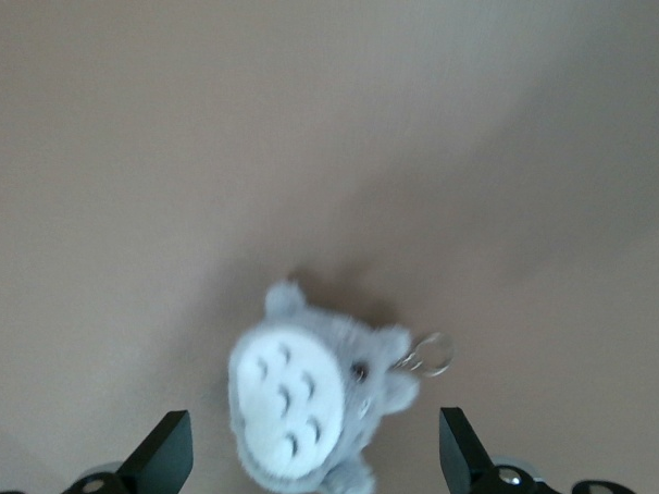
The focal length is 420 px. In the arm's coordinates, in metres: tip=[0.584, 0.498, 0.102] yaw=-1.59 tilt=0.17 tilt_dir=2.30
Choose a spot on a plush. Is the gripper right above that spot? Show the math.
Plush: pixel (315, 378)
Going straight down, the gripper lands at: (327, 379)
Gap right in the image ≈ -0.005 m
Gap up in the image ≈ 0.000 m
Image right, in the arm's axes = (cos(yaw), sin(yaw)) = (cos(-1.59), sin(-1.59)) = (-0.019, -1.000)
Image up, in the arm's axes = (-sin(yaw), cos(yaw)) = (1.000, -0.019)
Move = gap right × image right + gap up × image up = -0.005 × (-0.019, -1.000) + 0.000 × (1.000, -0.019) = (0.000, 0.005) m
Target = tip + move = (0.584, 0.498) + (0.000, 0.005) = (0.584, 0.503) m
Distance to move = √(0.000² + 0.005²) = 0.005 m
Lined up (within 0.02 m)? 0.005 < 0.02, so yes
